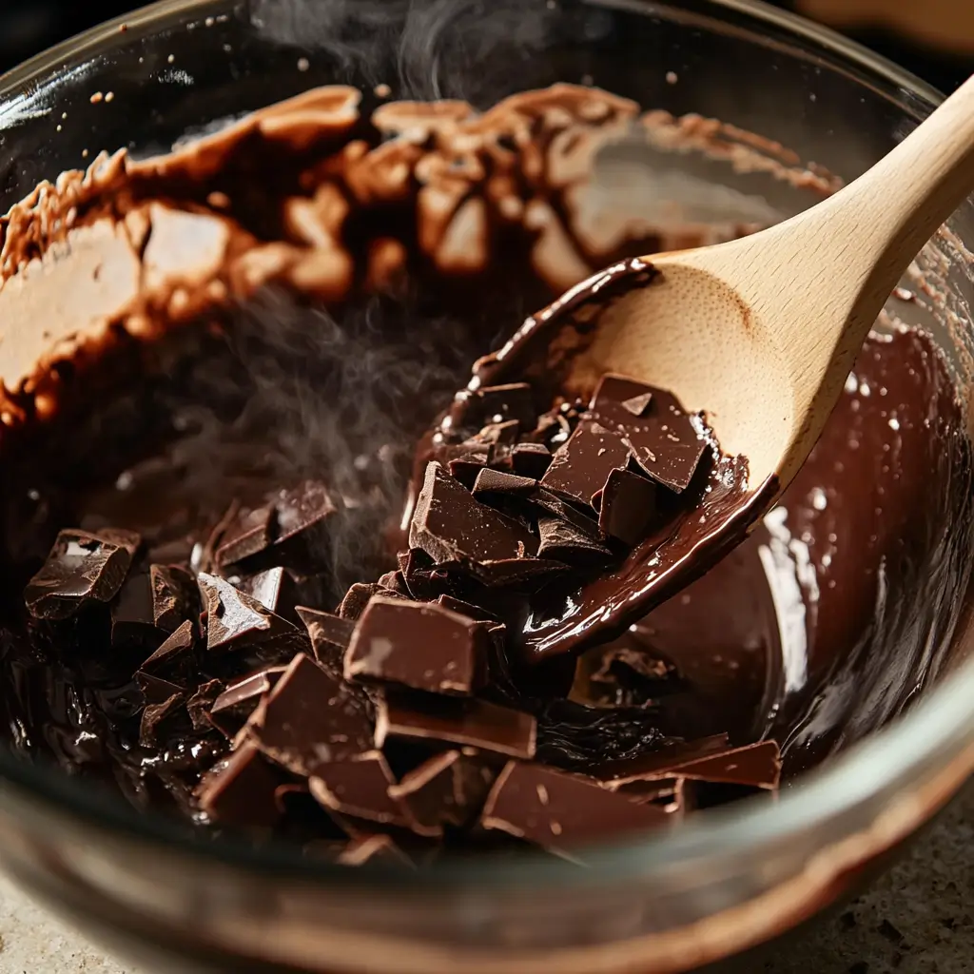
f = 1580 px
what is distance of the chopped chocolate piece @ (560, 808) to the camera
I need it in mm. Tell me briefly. 282 millimetres.
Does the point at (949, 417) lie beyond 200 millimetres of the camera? Yes
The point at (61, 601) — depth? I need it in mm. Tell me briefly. Around 358 millimetres.
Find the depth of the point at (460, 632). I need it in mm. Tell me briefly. I'd say 309 millimetres.
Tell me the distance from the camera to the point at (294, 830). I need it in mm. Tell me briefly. About 298 millimetres from the camera.
